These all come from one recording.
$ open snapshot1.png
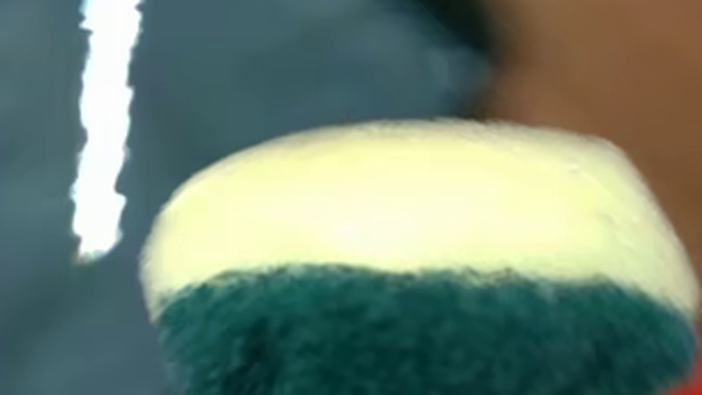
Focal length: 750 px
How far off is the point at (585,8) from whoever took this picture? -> 31.6 cm
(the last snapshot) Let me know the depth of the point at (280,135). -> 28.7 cm
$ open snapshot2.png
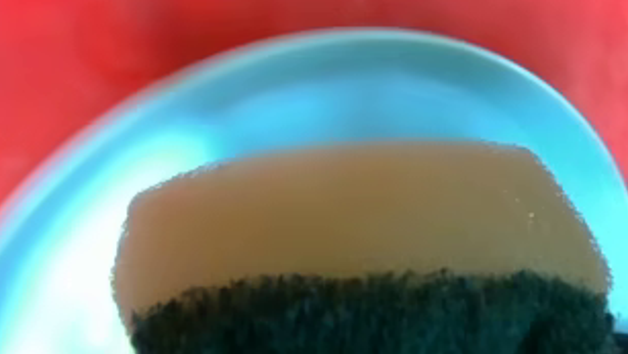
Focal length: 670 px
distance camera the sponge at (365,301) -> 5.9 cm
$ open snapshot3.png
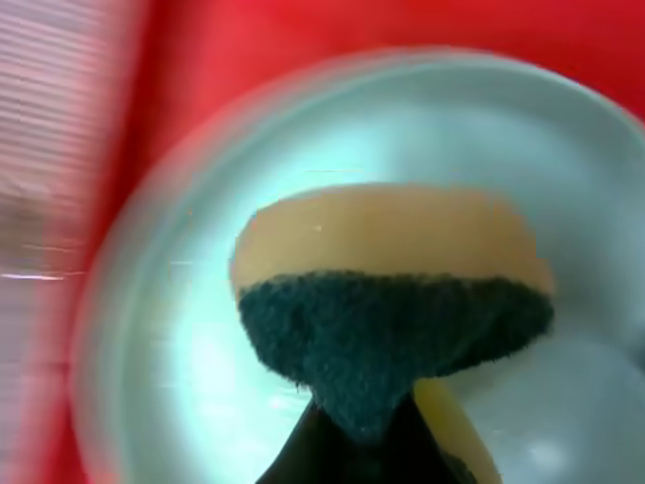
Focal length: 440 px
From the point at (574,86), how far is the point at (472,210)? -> 4.8 cm
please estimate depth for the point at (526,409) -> 14.3 cm
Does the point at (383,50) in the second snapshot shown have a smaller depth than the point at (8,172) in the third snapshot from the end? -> yes
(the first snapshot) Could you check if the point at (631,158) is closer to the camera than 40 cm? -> yes
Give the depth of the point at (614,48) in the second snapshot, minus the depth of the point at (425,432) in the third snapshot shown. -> 13.7 cm
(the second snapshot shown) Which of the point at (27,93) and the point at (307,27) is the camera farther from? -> the point at (307,27)
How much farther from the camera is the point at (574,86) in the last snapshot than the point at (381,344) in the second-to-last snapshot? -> 6.3 cm
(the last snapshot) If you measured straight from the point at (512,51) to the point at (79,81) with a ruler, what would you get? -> 12.1 cm
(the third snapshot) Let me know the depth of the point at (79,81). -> 12.3 cm
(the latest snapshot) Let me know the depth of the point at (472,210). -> 12.5 cm
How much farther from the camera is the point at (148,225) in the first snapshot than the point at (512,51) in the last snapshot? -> 15.3 cm
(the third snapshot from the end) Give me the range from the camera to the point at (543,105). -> 30.5 cm
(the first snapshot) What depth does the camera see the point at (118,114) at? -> 28.4 cm
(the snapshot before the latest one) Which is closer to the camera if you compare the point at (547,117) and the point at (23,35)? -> the point at (23,35)
